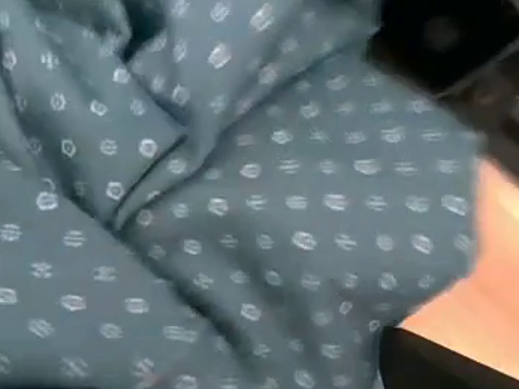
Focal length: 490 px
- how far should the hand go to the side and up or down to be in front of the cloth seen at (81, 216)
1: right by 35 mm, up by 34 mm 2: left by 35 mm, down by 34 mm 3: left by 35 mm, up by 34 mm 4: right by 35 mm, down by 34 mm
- 3
